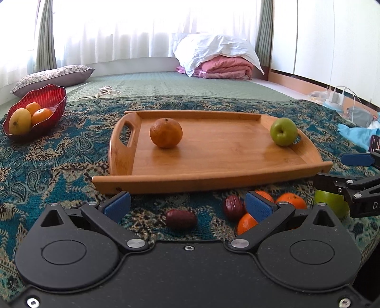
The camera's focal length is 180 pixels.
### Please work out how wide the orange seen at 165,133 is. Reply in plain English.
The breadth of the orange seen at 165,133 is about 2.0 inches.

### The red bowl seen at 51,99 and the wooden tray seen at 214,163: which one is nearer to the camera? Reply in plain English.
Of the red bowl seen at 51,99 and the wooden tray seen at 214,163, the one in front from the camera's view is the wooden tray.

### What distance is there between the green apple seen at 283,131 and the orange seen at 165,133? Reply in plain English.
The vector from the green apple seen at 283,131 to the orange seen at 165,133 has a length of 8.6 inches.

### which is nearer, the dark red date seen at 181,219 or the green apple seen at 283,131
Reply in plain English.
The dark red date seen at 181,219 and the green apple seen at 283,131 differ in depth, and the closer of them is the dark red date.

